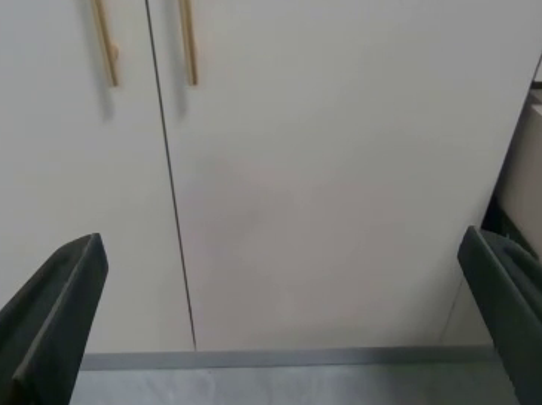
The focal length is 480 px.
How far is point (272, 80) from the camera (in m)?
0.50
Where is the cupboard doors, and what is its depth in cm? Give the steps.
Pixel: (220, 159)
Endpoints: (174, 172), (496, 172)
Size in pixels = 496 - 174 = 322 px
Physical size ≈ 38.4 cm
Distance from the camera = focal length × physical size / size in pixels = 480 × 38.4 / 322 = 57.2 cm
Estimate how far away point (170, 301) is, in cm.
70.0
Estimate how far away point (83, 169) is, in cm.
55.7
